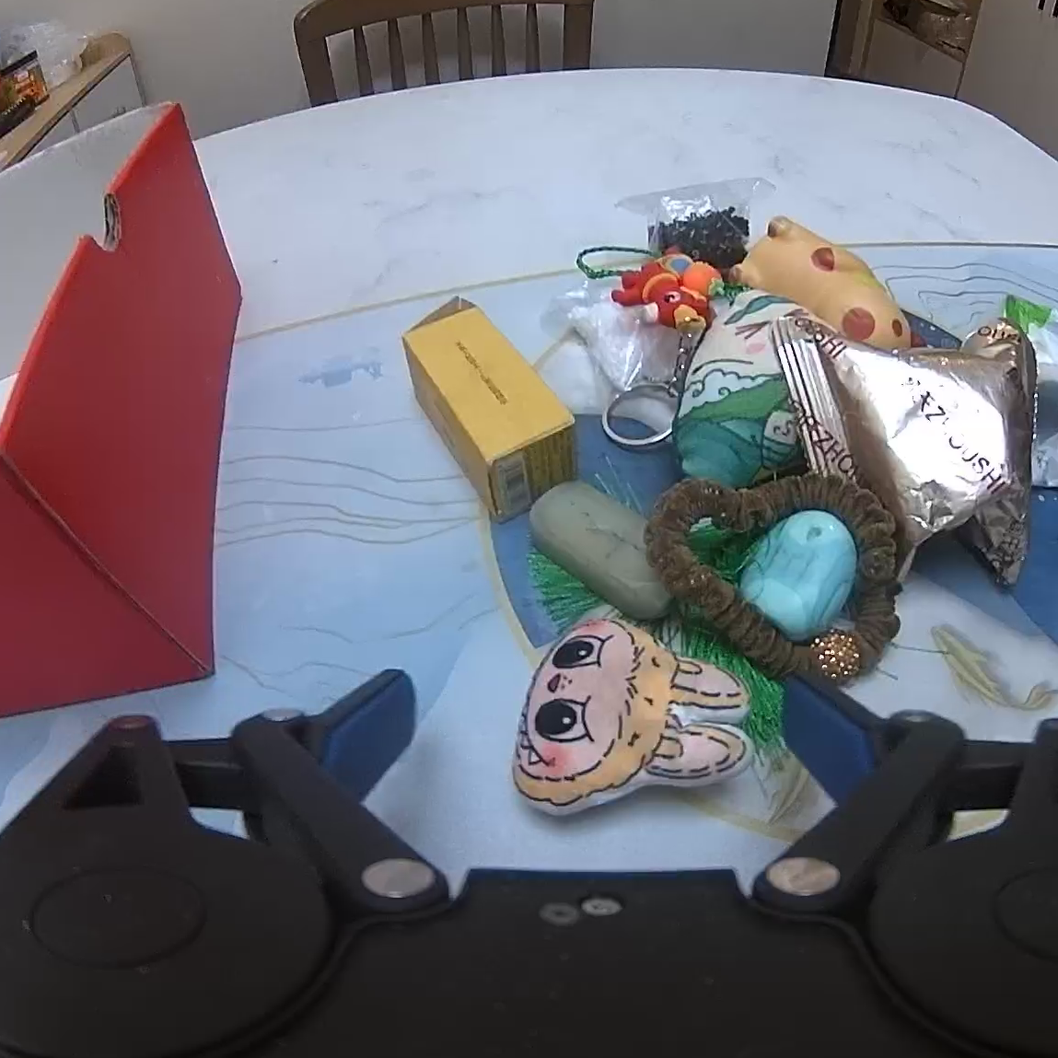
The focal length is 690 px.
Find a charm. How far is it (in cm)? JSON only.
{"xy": [615, 713], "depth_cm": 15.1}
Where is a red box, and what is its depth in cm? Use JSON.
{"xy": [47, 501], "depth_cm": 11.0}
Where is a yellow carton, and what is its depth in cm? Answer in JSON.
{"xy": [513, 438], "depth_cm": 19.7}
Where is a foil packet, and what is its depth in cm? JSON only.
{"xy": [932, 430], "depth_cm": 18.4}
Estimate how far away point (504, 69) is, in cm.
91.2
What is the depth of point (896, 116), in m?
0.467
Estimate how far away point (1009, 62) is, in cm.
167.4
